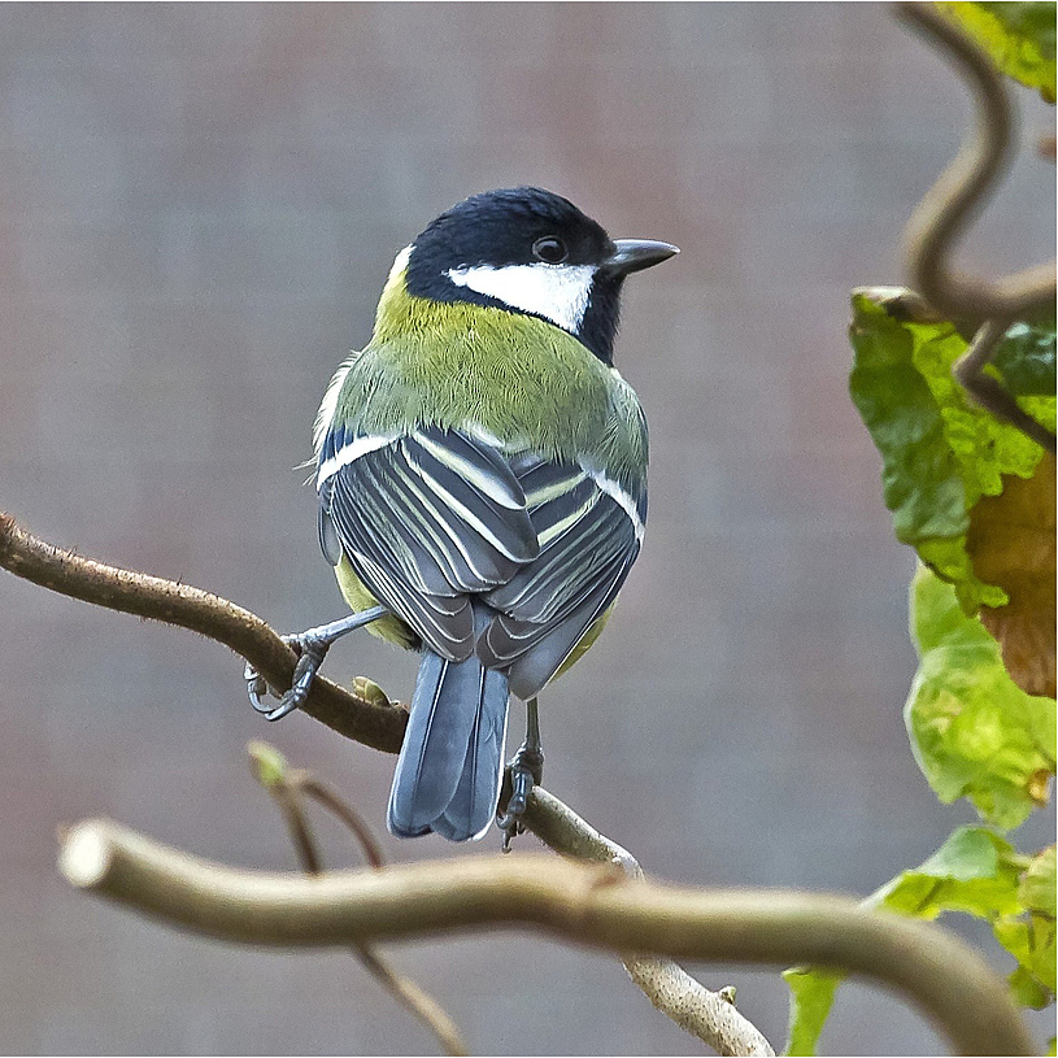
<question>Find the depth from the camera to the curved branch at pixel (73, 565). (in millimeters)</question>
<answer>431 millimeters.</answer>
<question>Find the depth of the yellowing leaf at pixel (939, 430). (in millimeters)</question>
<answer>435 millimeters.</answer>
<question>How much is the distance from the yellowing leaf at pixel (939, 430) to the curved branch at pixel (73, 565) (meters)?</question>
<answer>0.160 meters.</answer>
